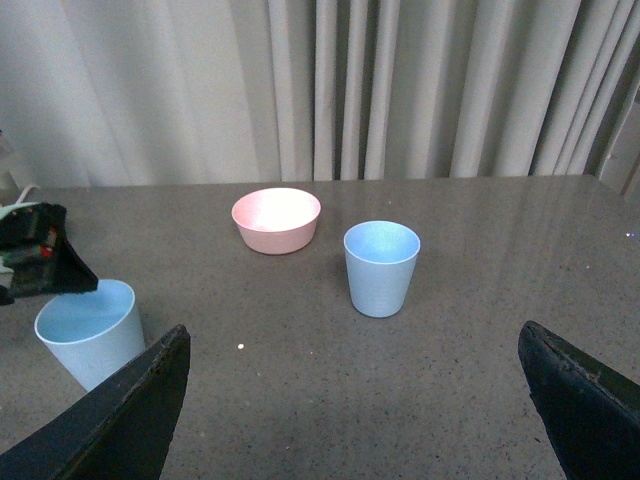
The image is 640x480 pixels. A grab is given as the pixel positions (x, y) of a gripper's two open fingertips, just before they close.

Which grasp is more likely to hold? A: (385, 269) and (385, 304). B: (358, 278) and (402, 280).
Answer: A

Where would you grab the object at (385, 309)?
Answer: [[337, 276], [421, 284]]

